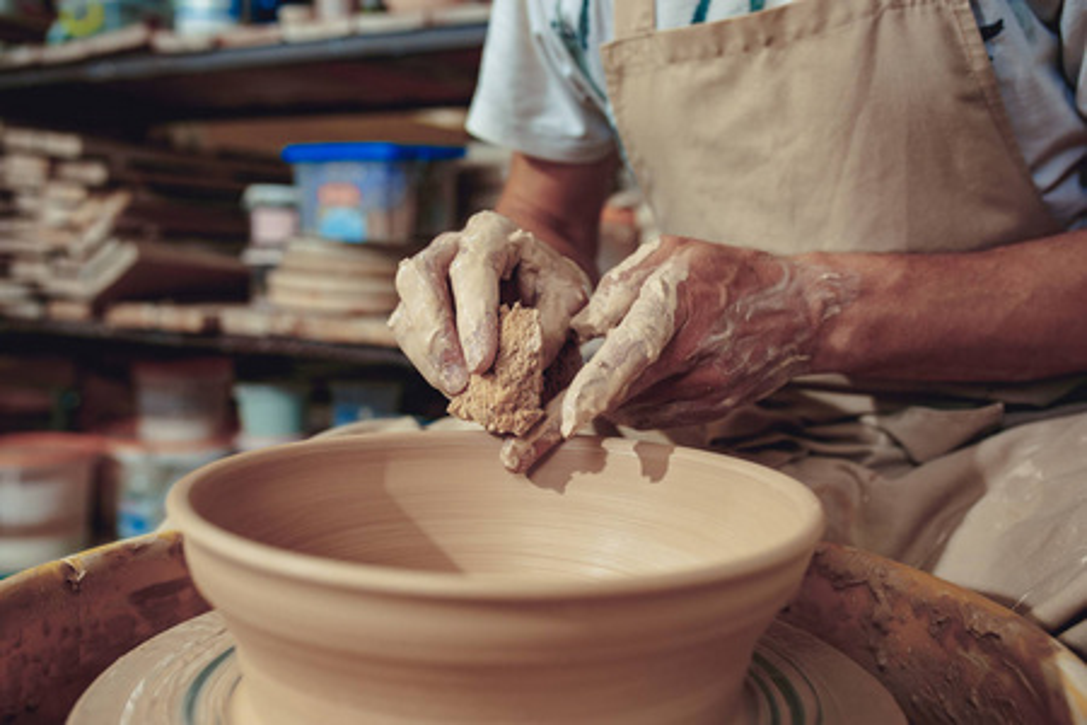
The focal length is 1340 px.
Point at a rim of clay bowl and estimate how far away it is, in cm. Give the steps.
Location: (486, 581)
Endpoints: (167, 518), (820, 532)
Apparent size = sqrt((820 - 167)^2 + (532 - 518)^2) = 653 px
Physical size: about 27.9 cm
Distance from the camera = focal length * physical size / apparent size = 1340 * 27.9 / 653 = 57.3 cm
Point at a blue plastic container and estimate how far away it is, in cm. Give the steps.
Location: (375, 189)
Endpoints: (295, 182), (455, 194)
Apparent size = sqrt((455 - 295)^2 + (194 - 182)^2) = 160 px
Physical size: about 19.4 cm
Distance from the camera = focal length * physical size / apparent size = 1340 * 19.4 / 160 = 162.5 cm
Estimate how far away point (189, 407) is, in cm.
185.5
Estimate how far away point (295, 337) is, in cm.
165.2
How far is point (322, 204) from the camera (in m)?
1.648
